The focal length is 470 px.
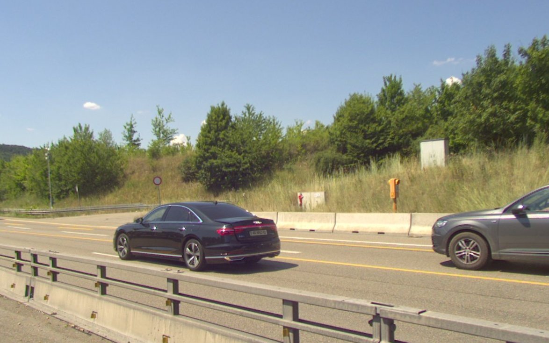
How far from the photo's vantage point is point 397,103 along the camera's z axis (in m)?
42.6

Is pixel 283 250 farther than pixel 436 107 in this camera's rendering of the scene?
No

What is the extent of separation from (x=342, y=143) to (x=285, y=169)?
6718 millimetres

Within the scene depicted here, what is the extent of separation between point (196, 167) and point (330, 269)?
48.7 metres

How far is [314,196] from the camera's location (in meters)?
26.5

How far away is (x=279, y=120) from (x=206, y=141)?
335 inches

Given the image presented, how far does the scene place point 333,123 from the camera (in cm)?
4570

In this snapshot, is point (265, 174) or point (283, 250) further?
point (265, 174)

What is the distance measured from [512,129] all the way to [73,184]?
48.9 meters

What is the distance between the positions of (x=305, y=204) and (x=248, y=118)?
1129 inches

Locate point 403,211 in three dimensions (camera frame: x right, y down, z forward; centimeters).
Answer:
(492, 151, 1841)

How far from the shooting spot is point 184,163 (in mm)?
54964

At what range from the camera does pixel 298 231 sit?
27.0 ft

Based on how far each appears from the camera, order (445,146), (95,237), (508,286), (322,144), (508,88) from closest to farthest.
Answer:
(508,286) → (95,237) → (508,88) → (445,146) → (322,144)

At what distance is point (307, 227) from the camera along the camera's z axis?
8403 millimetres

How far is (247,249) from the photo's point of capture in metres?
8.74

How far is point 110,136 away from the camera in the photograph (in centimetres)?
6491

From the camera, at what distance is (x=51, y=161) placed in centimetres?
6382

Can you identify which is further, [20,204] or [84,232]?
[20,204]

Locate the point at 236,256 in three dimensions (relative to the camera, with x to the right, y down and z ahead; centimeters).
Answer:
(-74, 161, 898)

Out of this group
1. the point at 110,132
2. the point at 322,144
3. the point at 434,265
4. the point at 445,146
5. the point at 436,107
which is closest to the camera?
the point at 434,265

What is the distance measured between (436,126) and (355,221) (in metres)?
22.2

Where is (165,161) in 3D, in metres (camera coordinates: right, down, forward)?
(-14.12, -1.21, 59.41)
